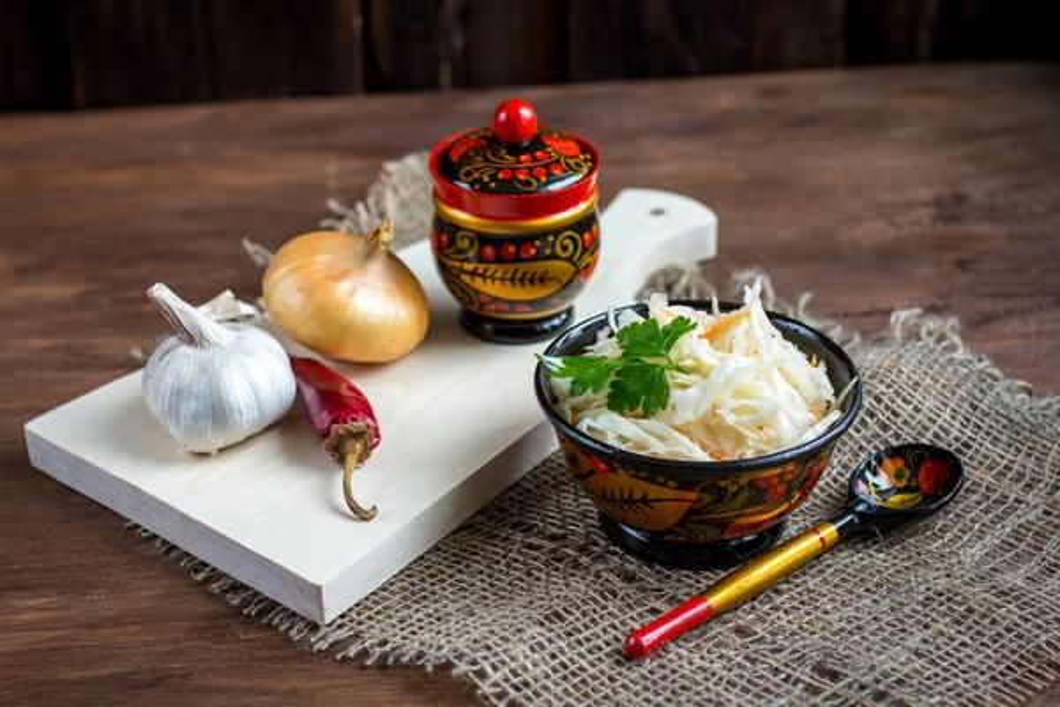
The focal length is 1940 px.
Along its longest axis, how long is the shredded cabbage at <714, 389> in millimeters? Don't use digits. One hundred sixteen millimetres
Along its longest axis, how long is the khokhloma painted lidded jar at <514, 223> in millimeters? Don't use digits. One hundred twelve millimetres
gripper aperture needed for the khokhloma painted lidded jar at <514, 223> in millimeters? Don't use digits. Seventy-seven millimetres
